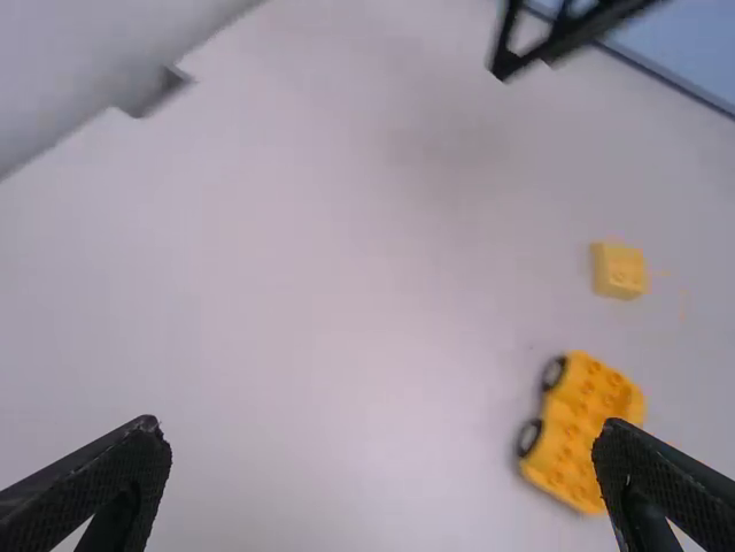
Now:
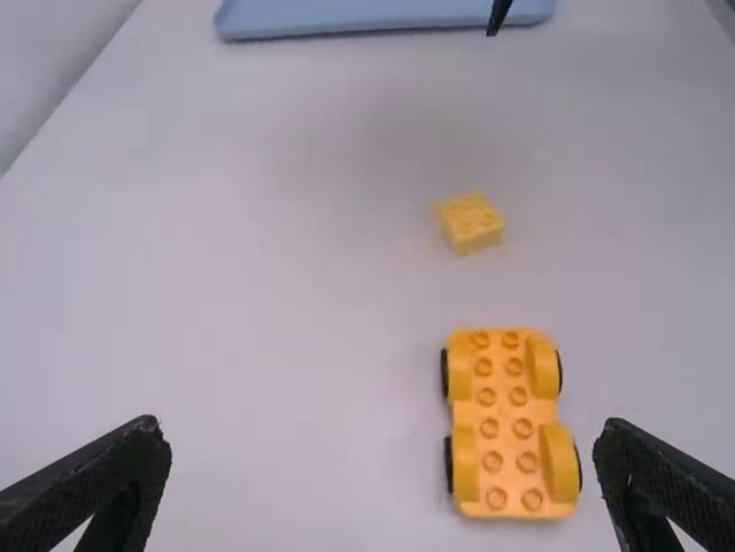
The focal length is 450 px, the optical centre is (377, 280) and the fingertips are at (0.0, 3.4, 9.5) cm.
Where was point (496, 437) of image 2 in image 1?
[573, 440]
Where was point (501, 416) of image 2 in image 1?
[582, 428]
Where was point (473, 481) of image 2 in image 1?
[546, 458]
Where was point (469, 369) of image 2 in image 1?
[576, 383]
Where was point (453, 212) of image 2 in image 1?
[615, 257]
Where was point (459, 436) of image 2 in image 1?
[550, 424]
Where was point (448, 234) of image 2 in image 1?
[601, 273]
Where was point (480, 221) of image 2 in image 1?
[633, 277]
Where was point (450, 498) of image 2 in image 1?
[517, 463]
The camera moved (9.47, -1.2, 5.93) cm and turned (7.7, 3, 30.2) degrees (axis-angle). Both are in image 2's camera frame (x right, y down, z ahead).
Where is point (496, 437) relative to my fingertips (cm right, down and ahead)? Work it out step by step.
In image 1: (573, 440)
Lens distortion: small
Without the rotation = (573, 440) rotated by (-7.7, -3, -30.2) degrees = (624, 384)
Parallax in x = 624 − 496 = 128 px
Pixels from centre = 624 − 377 = 247 px
Depth = (focal length × move right − pixels from centre × move ahead) / parallax = (450 × 9.47 − 247 × 5.93) / 128 = (4261.5 − 1464.71) / 128 = 2796.79 / 128 = 21.8 cm
Right of the camera = (x − centre x) × depth / focal length = (496 − 377) × 21.8 / 450 = 5.8 cm
Down from the camera = (y − centre y) × depth / focal length = (437 − 280) × 21.8 / 450 = 7.6 cm
Offset = (right, down, depth) − fingertips = (5.8, 7.6, 21.8) − (0.0, 3.4, 9.5) = (5.8, 4.2, 12.3) cm
Between the fingers? no
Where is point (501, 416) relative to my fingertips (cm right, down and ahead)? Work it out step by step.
In image 1: (582, 428)
Lens distortion: small
Without the rotation = (582, 428) rotated by (-7.7, -3, -30.2) degrees = (624, 369)
Parallax in x = 624 − 501 = 123 px
Pixels from centre = 624 − 377 = 247 px
Depth = (focal length × move right − pixels from centre × move ahead) / parallax = (450 × 9.47 − 247 × 5.93) / 123 = (4261.5 − 1464.71) / 123 = 2796.79 / 123 = 22.7 cm
Right of the camera = (x − centre x) × depth / focal length = (501 − 377) × 22.7 / 450 = 6.3 cm
Down from the camera = (y − centre y) × depth / focal length = (416 − 280) × 22.7 / 450 = 6.9 cm
Offset = (right, down, depth) − fingertips = (6.3, 6.9, 22.7) − (0.0, 3.4, 9.5) = (6.3, 3.5, 13.2) cm
Between the fingers? no
